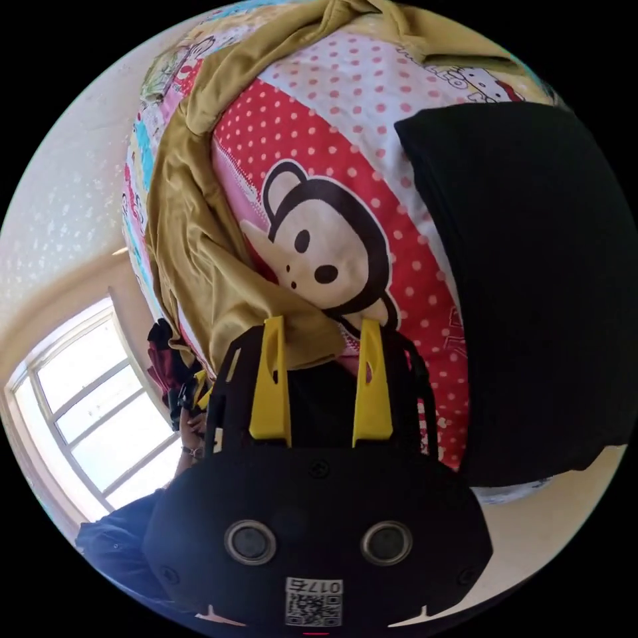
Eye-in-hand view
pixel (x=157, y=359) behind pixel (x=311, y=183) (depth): 50.3 cm
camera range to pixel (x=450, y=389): 15.9 cm
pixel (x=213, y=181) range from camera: 19.6 cm
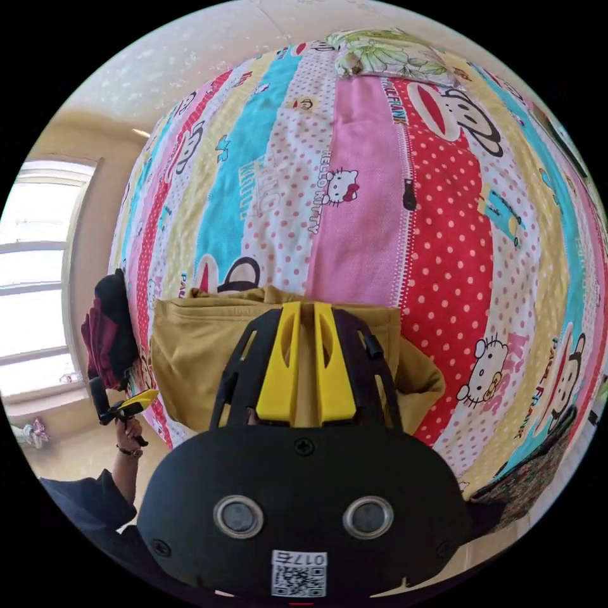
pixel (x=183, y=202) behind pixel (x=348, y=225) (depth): 11.0 cm
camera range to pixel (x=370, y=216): 19.0 cm
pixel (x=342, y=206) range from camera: 20.1 cm
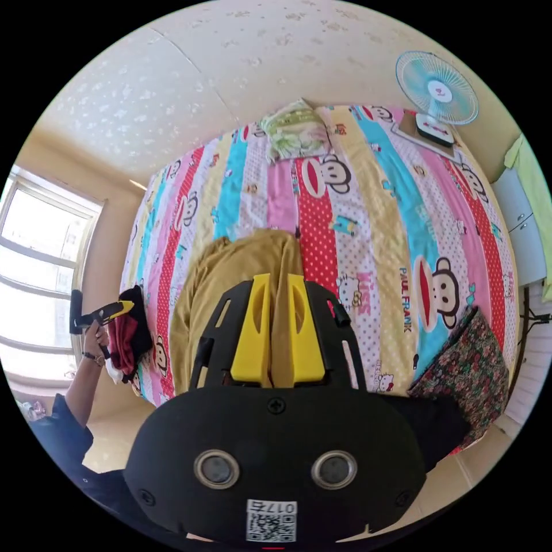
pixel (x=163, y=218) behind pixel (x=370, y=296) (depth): 41.8 cm
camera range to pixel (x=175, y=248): 69.7 cm
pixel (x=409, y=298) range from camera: 35.0 cm
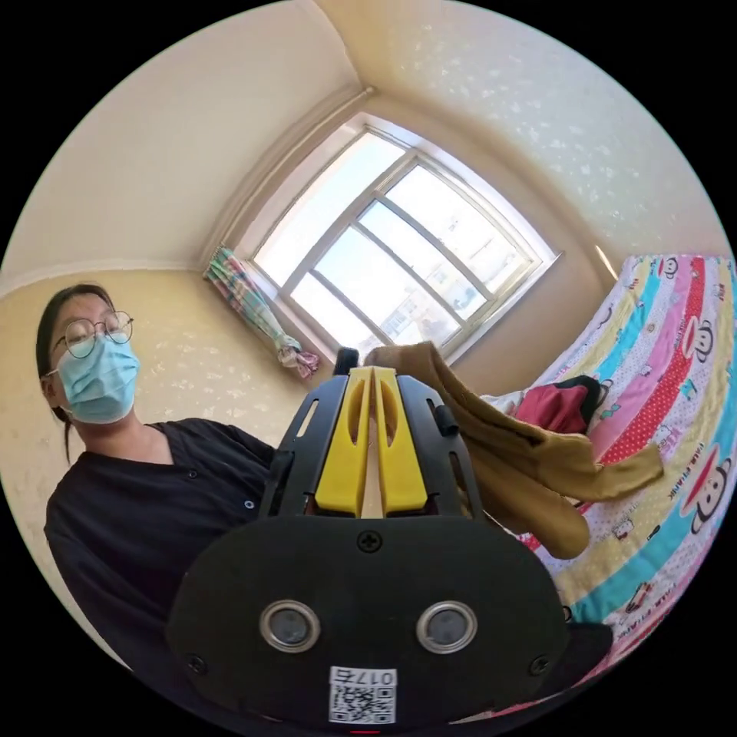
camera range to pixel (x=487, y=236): 138.2 cm
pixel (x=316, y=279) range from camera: 176.1 cm
